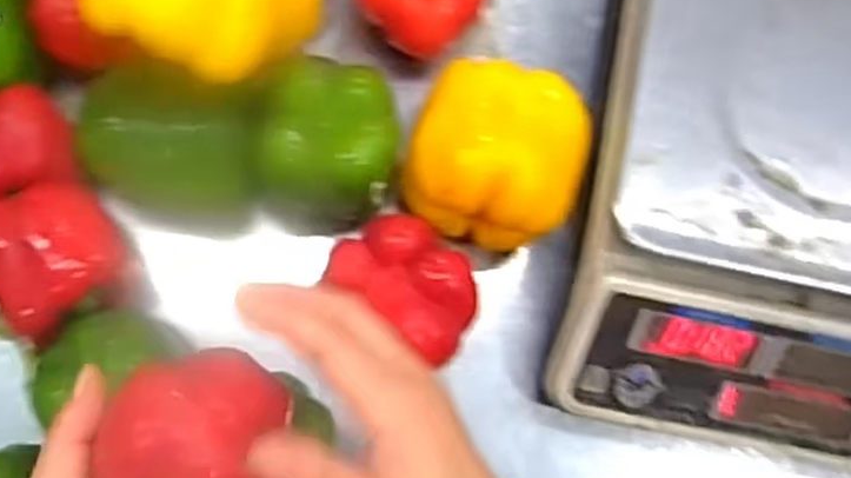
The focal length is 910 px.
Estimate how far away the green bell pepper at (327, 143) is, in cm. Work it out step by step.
Edge pixels: (330, 58), (330, 230)
Physical size: about 10.1 cm
Size in pixels = 230 - 58 = 172 px
Depth = focal length * physical size / size in pixels = 910 * 10.1 / 172 = 53.4 cm
